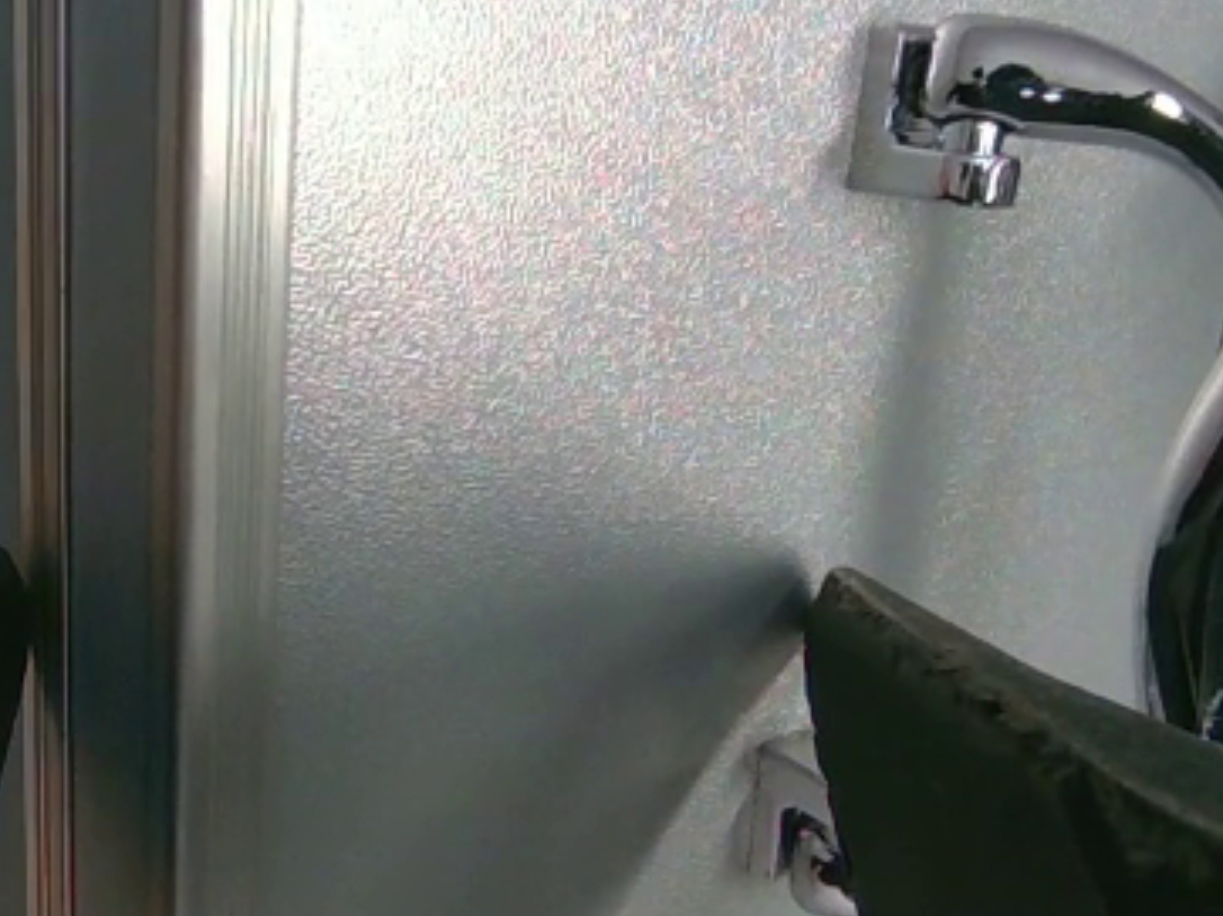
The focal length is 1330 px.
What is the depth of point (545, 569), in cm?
12.7
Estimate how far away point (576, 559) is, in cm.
12.9
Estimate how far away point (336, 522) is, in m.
0.113
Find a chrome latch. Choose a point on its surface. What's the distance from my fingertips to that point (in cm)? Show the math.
Where the fingertips would meet: pixel (405, 593), depth ≈ 14.9 cm
Chrome latch: pixel (795, 846), depth ≈ 15.3 cm
Forward = object depth − fingertip depth = 15.3 − 14.9 = 0.4 cm
Right of the fingertips ≈ 4.5 cm
Down from the fingertips ≈ 3.0 cm
Distance = √(forward² + right² + down²) = √(0.4² + 4.5² + 3.0²) = 5.4 cm
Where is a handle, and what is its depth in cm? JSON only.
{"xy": [961, 86], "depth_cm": 13.3}
